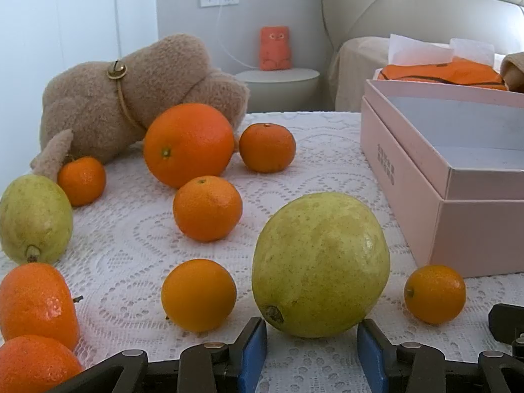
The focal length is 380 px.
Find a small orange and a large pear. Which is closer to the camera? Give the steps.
Small orange: at (434, 294), depth ≈ 16.1 cm
Large pear: at (319, 264), depth ≈ 13.8 cm
Comparison: 13.8 < 16.1
Answer: large pear
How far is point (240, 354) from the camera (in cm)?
10.7
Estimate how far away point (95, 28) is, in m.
0.824
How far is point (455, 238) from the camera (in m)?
0.180
